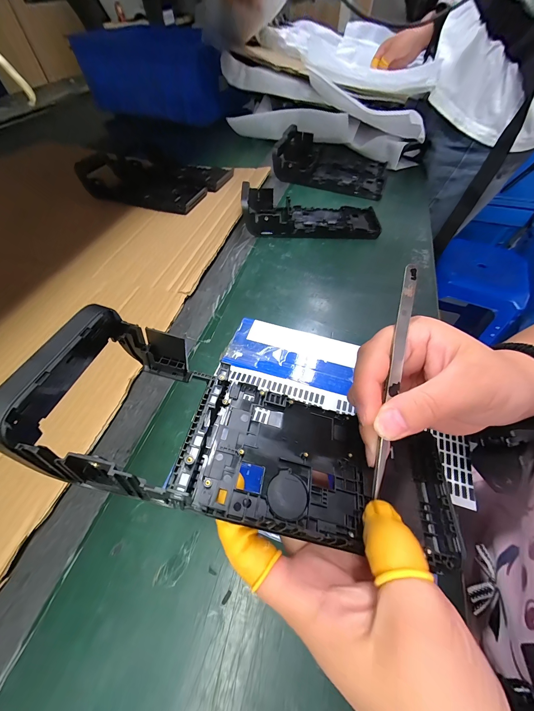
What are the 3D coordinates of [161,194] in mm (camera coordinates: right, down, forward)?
(-187, -286, 467)

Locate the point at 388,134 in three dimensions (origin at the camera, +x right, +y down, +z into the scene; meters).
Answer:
(0.260, -0.473, 0.561)

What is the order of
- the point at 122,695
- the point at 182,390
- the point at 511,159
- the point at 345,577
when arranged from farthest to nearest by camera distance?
the point at 511,159, the point at 182,390, the point at 122,695, the point at 345,577

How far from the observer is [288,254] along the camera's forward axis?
385 mm

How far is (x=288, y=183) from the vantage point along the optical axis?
518mm

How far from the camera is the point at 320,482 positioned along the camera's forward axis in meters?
0.14

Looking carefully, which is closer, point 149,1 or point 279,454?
point 279,454

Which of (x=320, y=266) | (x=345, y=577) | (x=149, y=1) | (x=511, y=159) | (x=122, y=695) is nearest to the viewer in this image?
(x=345, y=577)

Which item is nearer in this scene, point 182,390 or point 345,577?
point 345,577

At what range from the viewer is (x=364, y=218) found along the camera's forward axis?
43.6 cm

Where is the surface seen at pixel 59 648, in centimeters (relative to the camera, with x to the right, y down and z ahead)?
(-12.7, 18.0, 16.1)

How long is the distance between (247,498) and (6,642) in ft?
0.62

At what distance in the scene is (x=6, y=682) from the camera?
15.4 cm

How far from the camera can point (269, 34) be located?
708mm

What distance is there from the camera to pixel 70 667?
0.16 m

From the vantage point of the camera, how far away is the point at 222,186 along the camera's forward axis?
0.49 meters

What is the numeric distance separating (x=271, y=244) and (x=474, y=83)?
1.577 ft

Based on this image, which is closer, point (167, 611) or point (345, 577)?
point (345, 577)

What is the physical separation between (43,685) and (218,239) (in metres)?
0.43

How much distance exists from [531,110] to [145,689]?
33.56 inches

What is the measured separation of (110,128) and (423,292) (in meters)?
1.09

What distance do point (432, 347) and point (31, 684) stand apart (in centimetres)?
30.3

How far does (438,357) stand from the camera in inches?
5.68
